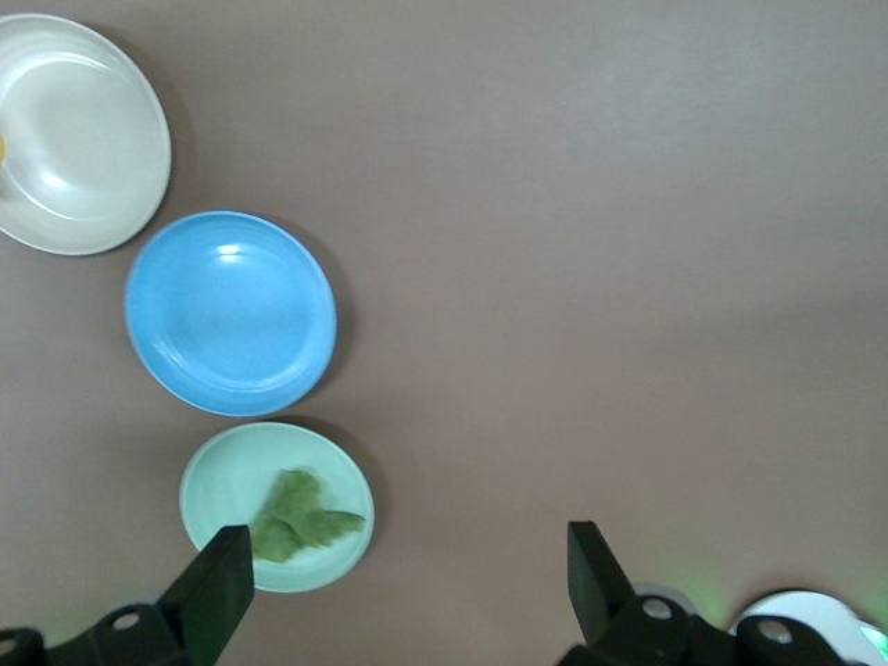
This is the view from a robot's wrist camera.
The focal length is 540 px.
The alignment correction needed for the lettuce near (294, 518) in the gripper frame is 0.144 metres left and 0.174 metres down.
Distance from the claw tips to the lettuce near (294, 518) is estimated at 0.437 metres.
